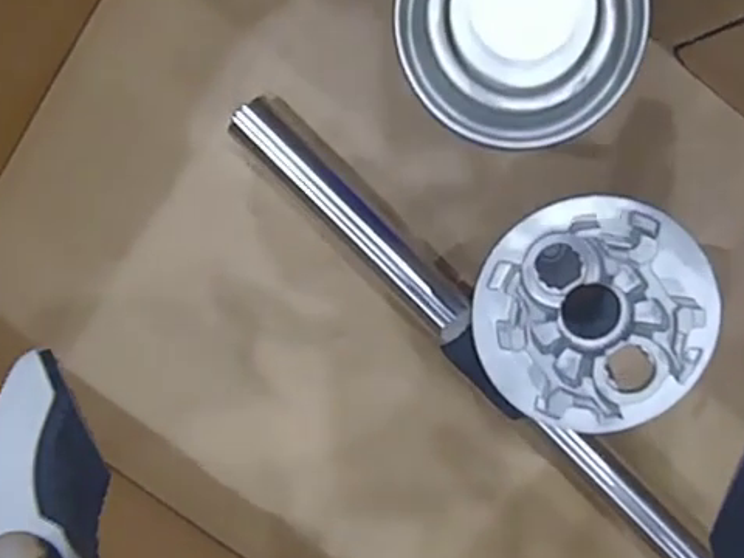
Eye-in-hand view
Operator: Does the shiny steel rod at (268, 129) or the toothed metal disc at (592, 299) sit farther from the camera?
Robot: the shiny steel rod
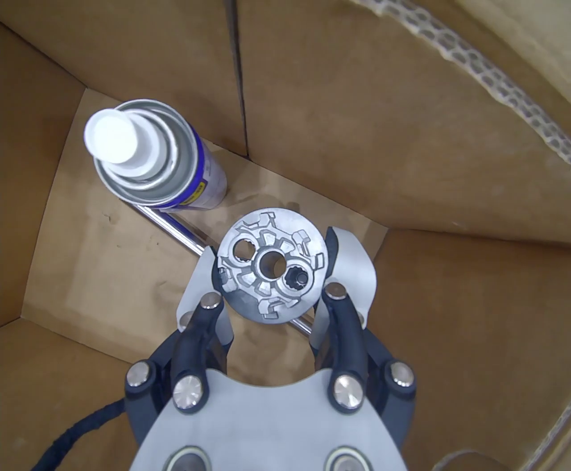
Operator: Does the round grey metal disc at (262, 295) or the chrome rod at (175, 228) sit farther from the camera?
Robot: the chrome rod
